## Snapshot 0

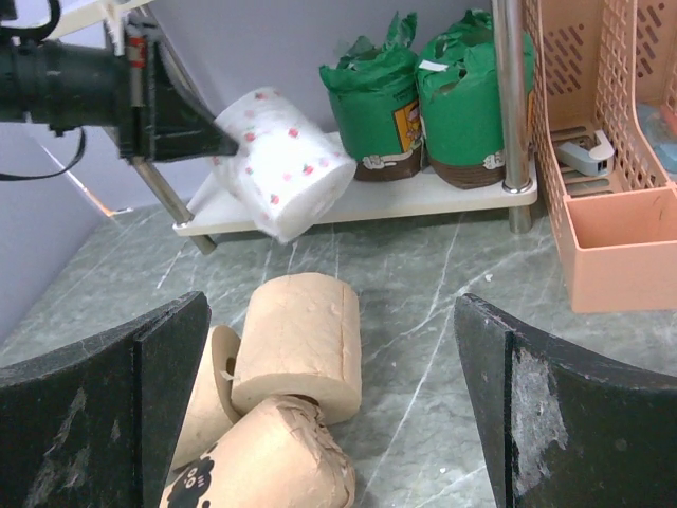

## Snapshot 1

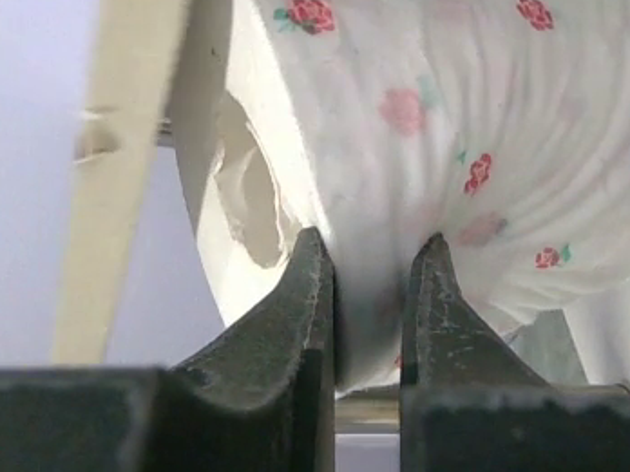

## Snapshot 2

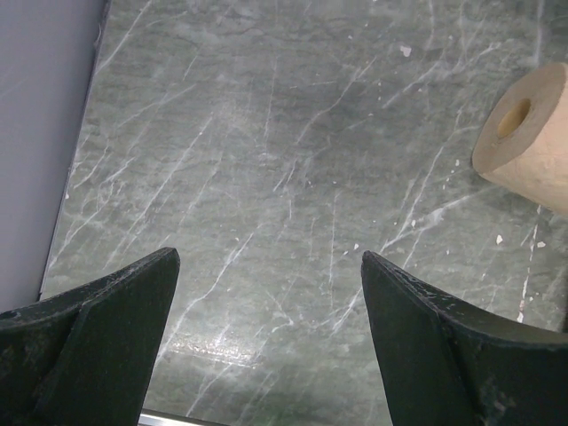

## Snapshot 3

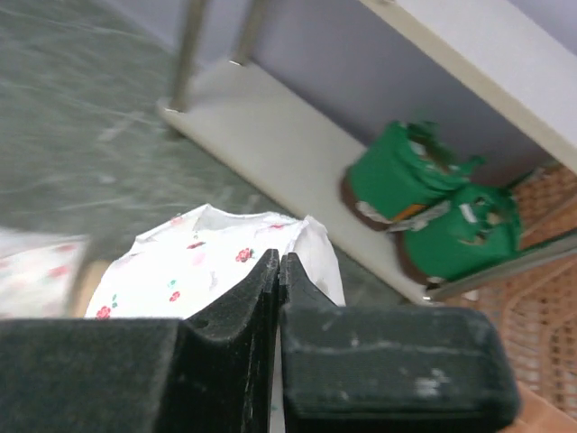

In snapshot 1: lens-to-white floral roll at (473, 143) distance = 133 mm
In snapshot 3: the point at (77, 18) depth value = 581 mm
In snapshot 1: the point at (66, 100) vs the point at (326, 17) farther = The point at (66, 100)
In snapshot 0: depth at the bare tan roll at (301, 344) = 346 mm
